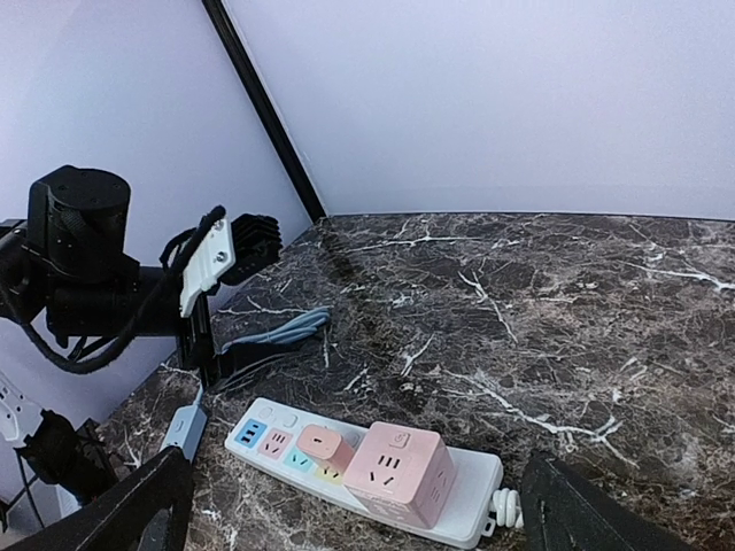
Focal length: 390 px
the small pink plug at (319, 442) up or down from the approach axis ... down
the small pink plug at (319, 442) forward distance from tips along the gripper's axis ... 6.4 inches
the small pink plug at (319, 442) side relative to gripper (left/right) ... left
